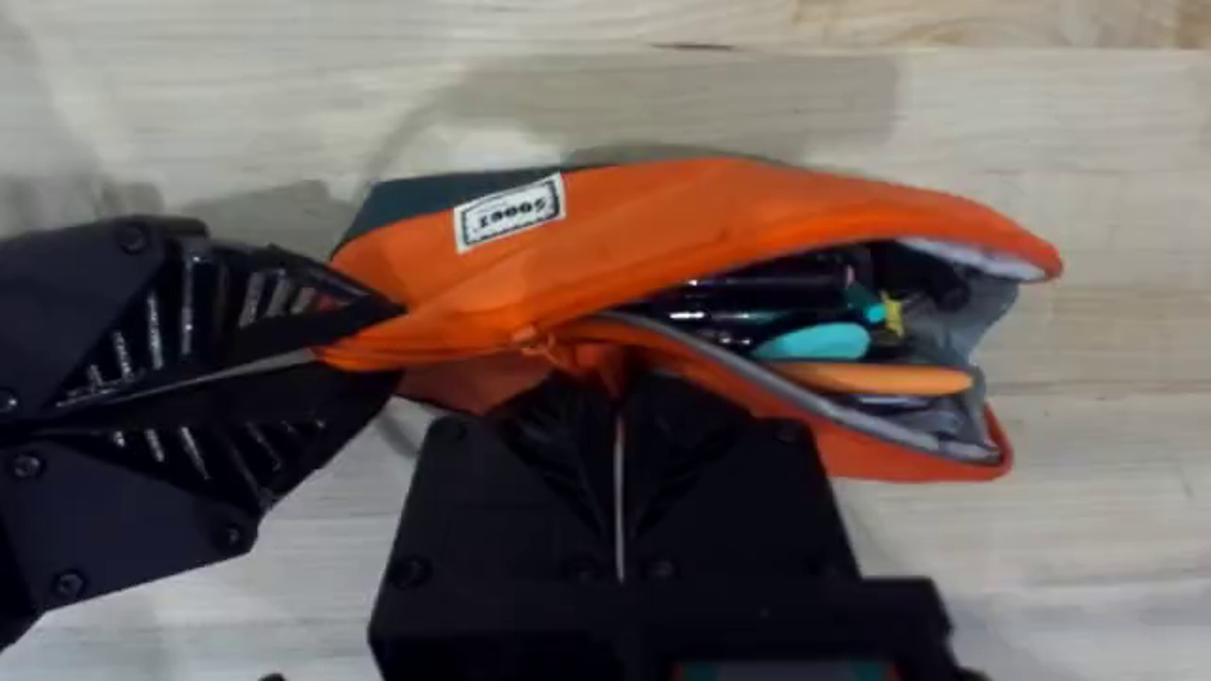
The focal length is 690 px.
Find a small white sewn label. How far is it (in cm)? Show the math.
Position in the image: (511, 210)
Edges: (455, 230), (565, 193)
Size in the image = √((565 − 455)² + (230 − 193)²) = 116 px
Physical size ≈ 3.7 cm
Distance = focal length × physical size / size in the image = 690 × 3.7 / 116 = 22.0 cm
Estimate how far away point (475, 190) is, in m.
0.243
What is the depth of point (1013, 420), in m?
0.292
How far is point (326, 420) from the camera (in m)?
0.186
